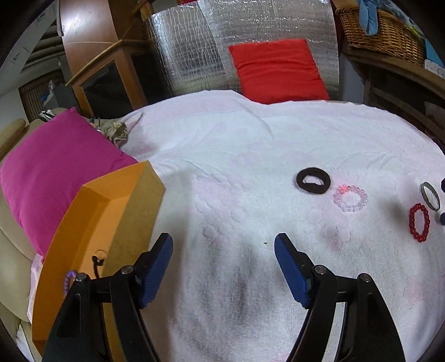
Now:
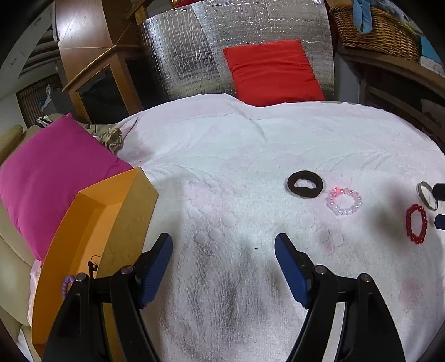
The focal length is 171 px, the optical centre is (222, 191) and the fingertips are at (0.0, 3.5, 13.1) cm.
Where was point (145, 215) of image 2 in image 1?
[152, 209]
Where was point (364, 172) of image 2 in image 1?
[369, 171]
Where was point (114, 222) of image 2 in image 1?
[121, 215]
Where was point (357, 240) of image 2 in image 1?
[363, 236]
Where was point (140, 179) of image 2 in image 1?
[147, 173]
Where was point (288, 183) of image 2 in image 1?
[296, 179]
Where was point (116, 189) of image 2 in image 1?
[121, 183]
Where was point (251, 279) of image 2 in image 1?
[261, 273]
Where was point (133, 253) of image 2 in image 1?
[140, 248]
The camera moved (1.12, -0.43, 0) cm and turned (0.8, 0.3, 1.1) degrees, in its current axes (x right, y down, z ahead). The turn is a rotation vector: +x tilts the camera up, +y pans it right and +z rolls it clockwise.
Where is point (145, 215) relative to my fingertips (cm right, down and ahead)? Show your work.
In image 1: (152, 209)
Lens distortion: small
Without the rotation = (152, 209) rotated by (-0.8, -0.3, -1.1) degrees = (151, 213)
Parallax in x = 151 - 145 = 6 px, too small to triangulate
Estimated depth: about 23.1 cm
Right of the camera: about -11.3 cm
Down from the camera: about 3.6 cm
Offset = (right, down, depth) - fingertips = (-11.3, 3.6, 23.1) - (0.0, 3.5, 13.1) = (-11.3, 0.1, 10.0) cm
Between the fingers? no
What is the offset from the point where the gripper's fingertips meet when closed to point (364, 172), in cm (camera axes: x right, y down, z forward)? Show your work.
In image 1: (369, 171)
Lens distortion: too large to triangulate
Estimated depth: about 19.9 cm
Right of the camera: about 22.4 cm
Down from the camera: about -2.9 cm
Offset = (right, down, depth) - fingertips = (22.4, -2.9, 19.9) - (0.0, 3.5, 13.1) = (22.4, -6.4, 6.8) cm
Between the fingers? no
